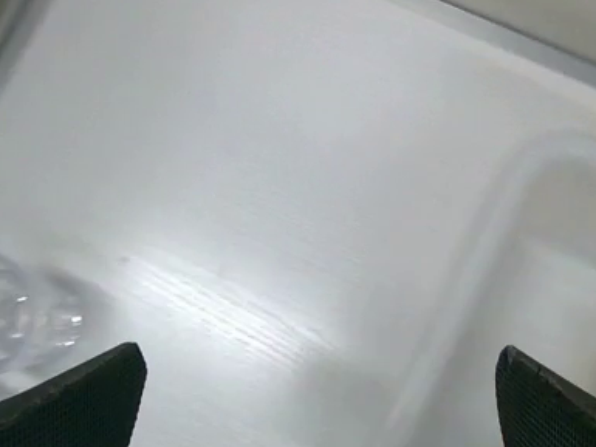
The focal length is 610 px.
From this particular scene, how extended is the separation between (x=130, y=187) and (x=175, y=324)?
0.114 meters

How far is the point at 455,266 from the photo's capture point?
1.488 feet

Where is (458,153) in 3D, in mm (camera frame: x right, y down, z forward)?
(125, -54, 473)

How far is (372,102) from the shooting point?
49.0 cm

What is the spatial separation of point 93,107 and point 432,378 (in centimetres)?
34.3

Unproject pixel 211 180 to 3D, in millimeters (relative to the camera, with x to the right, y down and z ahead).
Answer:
(-67, -33, 488)

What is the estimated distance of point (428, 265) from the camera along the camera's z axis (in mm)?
456

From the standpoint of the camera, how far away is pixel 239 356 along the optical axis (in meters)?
0.454

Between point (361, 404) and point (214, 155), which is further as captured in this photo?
point (214, 155)

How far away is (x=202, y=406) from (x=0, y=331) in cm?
16.9

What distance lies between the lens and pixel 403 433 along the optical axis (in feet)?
1.411

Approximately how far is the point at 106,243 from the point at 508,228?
12.21 inches

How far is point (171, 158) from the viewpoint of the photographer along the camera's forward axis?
0.495 metres

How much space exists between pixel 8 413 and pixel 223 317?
36.7 centimetres

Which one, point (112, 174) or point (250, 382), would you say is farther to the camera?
point (112, 174)

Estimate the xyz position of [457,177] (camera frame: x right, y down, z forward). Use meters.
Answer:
(0.124, -0.036, 0.469)

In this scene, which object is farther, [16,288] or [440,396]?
[16,288]

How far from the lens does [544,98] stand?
1.564 feet

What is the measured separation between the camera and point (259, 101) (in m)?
0.499

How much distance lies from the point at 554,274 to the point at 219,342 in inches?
10.21

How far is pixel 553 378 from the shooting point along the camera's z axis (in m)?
0.114

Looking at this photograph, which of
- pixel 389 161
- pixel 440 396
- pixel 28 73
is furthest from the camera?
pixel 28 73

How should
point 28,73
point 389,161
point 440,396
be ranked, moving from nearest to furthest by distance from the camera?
point 440,396
point 389,161
point 28,73
